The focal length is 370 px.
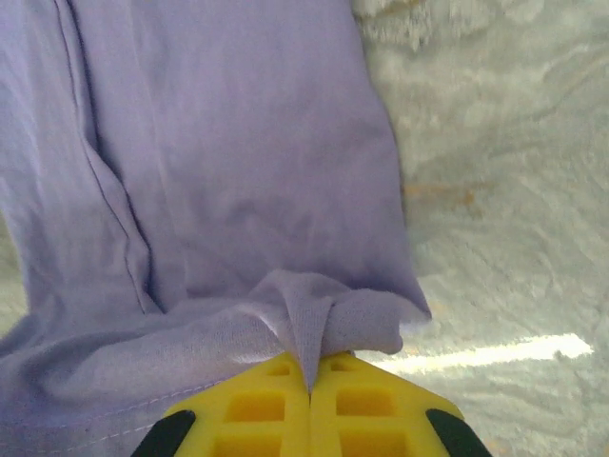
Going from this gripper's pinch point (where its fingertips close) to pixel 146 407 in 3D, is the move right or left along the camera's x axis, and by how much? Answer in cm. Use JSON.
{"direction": "left", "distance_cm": 7.4}

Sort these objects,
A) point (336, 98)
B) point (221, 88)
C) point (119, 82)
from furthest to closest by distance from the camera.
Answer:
point (119, 82)
point (221, 88)
point (336, 98)

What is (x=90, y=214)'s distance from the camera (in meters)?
0.224

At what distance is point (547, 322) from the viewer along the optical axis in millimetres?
142

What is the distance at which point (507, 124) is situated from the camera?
5.39 inches

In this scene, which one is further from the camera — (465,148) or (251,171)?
(251,171)

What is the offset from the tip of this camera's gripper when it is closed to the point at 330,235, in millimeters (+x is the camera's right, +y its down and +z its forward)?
(10, -32, 74)

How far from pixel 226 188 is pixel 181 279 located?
0.061 meters

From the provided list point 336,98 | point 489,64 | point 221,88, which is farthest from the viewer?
point 221,88

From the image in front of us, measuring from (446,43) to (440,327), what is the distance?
11.5cm

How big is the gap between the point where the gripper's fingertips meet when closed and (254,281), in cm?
9.7

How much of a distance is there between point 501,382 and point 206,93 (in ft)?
0.610

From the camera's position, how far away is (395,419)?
0.061 meters

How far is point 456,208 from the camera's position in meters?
0.148

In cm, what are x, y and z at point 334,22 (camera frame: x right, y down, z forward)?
(1.2, -8.6, 15.4)

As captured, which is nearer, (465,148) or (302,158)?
(465,148)

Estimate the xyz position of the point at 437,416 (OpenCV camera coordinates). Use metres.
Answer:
(0.022, 0.031, 0.061)

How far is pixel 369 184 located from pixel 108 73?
161mm

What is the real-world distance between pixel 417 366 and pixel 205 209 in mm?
127

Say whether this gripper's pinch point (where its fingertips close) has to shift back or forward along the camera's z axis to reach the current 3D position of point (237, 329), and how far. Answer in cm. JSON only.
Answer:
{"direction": "forward", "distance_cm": 5.1}

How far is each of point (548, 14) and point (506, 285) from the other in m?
0.098

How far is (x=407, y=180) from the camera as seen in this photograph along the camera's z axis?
0.506 ft

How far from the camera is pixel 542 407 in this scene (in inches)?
5.80

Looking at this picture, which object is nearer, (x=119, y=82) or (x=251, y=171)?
(x=251, y=171)

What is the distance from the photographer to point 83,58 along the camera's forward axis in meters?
0.211

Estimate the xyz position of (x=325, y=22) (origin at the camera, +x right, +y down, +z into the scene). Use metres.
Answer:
(0.008, -0.087, 0.155)

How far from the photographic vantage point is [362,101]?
6.05 inches
